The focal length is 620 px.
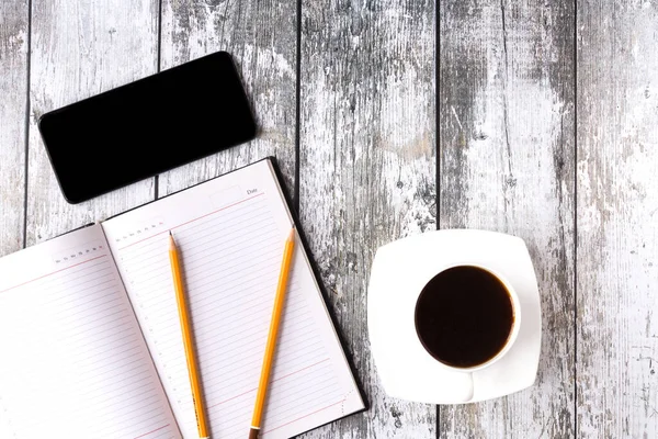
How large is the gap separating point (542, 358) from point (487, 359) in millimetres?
160

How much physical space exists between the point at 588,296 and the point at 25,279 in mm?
621

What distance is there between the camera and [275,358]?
68cm

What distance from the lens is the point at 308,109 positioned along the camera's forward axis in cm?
71

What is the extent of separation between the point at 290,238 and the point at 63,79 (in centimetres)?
32

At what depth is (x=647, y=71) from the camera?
70 cm

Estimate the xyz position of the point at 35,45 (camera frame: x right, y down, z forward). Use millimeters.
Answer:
(-341, -202, 717)

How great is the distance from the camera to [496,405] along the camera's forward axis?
686 millimetres

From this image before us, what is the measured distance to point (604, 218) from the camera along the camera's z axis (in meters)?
0.70

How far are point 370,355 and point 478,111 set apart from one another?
0.99 feet

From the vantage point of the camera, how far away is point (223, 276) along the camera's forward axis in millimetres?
687

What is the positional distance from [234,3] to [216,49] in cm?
6

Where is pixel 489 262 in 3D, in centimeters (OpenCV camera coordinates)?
(16, 4, 60)

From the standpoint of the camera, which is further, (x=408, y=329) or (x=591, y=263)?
(x=591, y=263)

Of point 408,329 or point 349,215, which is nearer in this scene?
point 408,329

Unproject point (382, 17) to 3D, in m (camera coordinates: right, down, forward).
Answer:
(0.06, -0.23, 0.71)

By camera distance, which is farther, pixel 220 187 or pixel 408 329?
pixel 220 187

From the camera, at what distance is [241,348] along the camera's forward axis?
0.68m

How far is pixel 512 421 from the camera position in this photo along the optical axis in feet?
2.25

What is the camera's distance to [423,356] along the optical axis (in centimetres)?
58

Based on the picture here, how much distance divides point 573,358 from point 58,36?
692mm
